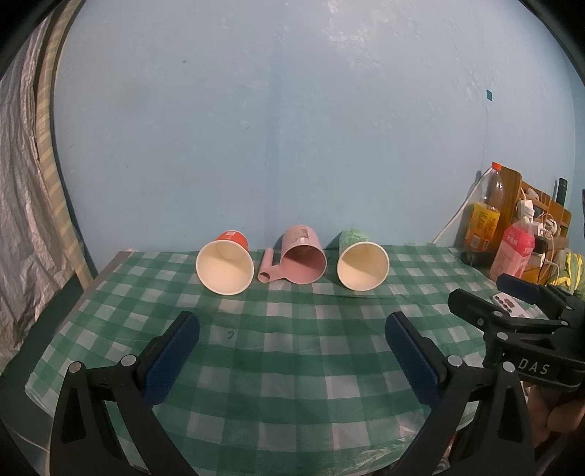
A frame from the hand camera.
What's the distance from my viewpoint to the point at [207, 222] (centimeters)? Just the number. 42.9
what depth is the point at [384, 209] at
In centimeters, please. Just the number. 46.2
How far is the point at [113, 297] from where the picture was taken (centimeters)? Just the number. 28.7
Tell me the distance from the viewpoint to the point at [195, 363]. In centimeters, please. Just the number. 21.9
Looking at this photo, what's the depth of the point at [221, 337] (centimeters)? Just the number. 26.0
